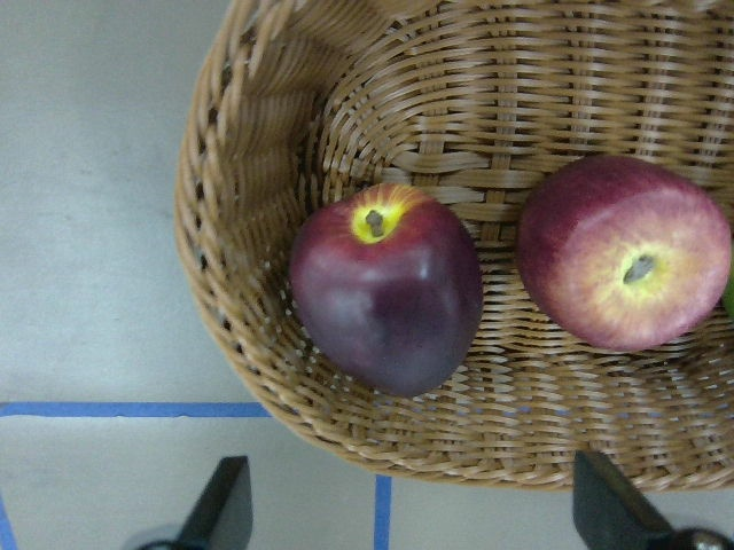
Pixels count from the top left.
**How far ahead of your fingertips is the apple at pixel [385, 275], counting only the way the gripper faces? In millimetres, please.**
34 millimetres forward.

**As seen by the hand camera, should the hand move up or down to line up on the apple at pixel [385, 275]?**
Up, toward the apple at pixel [385, 275].

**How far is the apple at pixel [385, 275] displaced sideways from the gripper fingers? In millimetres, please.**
Roughly 6 millimetres left.

